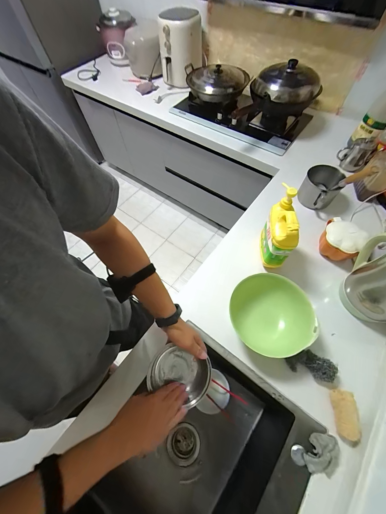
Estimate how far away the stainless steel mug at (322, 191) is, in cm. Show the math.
Edges: (331, 165), (309, 209)
True size: about 19.3 cm
Size in the image = sqrt((331 - 309)^2 + (209 - 165)^2) = 49 px
Focal length: about 200 px
Distance from the camera = focal length * true size / size in the image = 200 * 19.3 / 49 = 78.8 cm
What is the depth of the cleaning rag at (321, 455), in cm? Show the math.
Edges: (328, 434), (328, 477)
True size: about 10.2 cm
Size in the image = 477 - 434 = 43 px
Distance from the camera = focal length * true size / size in the image = 200 * 10.2 / 43 = 47.4 cm
